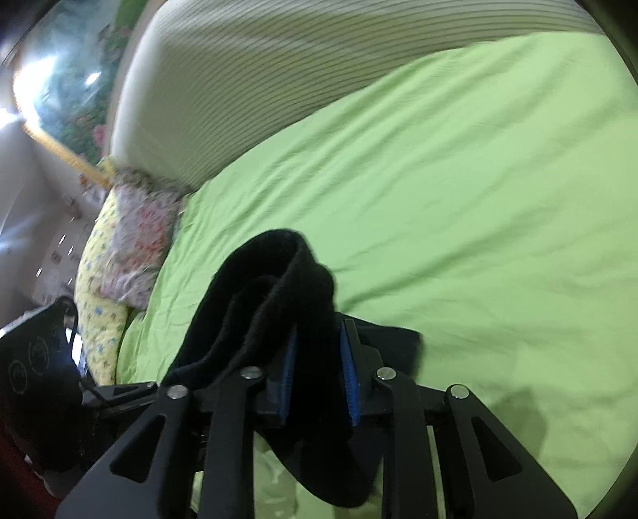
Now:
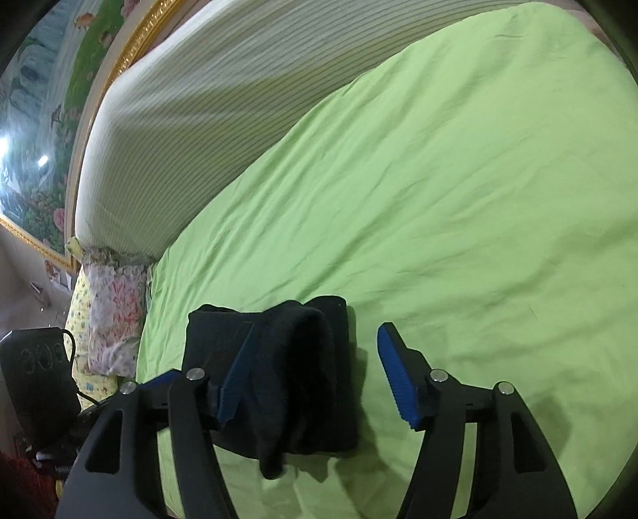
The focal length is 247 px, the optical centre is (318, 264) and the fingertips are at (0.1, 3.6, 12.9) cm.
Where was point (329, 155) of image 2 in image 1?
[430, 123]
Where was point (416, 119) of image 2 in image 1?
[547, 123]
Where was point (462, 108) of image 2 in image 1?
[598, 134]
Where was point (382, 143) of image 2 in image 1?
[502, 133]
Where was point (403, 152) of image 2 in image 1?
[530, 158]
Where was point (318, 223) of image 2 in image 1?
[403, 207]
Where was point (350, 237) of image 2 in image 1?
[446, 249]
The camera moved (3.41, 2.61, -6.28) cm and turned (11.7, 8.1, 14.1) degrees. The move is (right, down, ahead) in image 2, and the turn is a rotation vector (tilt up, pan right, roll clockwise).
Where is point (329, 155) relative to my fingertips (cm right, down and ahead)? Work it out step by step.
Match in image 1: (430, 123)
Lens distortion: too large to triangulate
Estimated depth ≈ 29.5 cm
Right of the camera ≈ 1.4 cm
Down from the camera ≈ -14.0 cm
Offset = (right, down, depth) - fingertips = (1.4, -14.0, 29.5) - (0.1, 3.6, 12.9) = (1.3, -17.6, 16.6) cm
Between the fingers? no
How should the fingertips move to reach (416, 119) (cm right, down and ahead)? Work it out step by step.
Match in image 1: (547, 123)
Lens distortion: too large to triangulate
Estimated depth ≈ 22.4 cm
Right of the camera ≈ 10.9 cm
Down from the camera ≈ -16.2 cm
Offset = (right, down, depth) - fingertips = (10.9, -16.2, 22.4) - (0.1, 3.6, 12.9) = (10.8, -19.8, 9.5) cm
Between the fingers? no
